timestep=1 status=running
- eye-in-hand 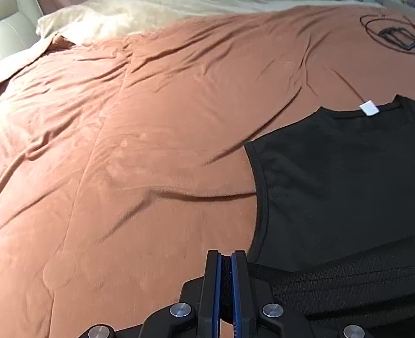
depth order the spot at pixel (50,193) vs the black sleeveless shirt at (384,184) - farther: The spot at pixel (50,193)
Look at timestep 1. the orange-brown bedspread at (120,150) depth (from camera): 40.4 cm
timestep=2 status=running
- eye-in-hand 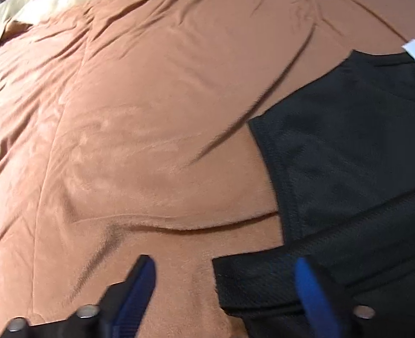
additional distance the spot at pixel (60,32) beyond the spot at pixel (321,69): 28.8 cm
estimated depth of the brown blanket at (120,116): 28.7 cm
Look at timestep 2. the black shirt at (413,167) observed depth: 15.1 cm
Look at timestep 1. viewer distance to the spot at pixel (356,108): 36.9 cm
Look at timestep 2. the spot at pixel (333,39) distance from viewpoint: 25.2 cm
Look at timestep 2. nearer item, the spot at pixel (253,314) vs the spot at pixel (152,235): The spot at pixel (253,314)
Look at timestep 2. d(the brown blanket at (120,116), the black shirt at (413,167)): 29.2 cm
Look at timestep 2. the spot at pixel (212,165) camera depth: 20.9 cm
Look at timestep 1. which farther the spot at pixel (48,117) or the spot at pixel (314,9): The spot at pixel (314,9)
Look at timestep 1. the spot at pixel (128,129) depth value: 44.4 cm
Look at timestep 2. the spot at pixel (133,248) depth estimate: 19.2 cm
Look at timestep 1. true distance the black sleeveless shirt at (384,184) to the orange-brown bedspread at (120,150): 37.8 cm
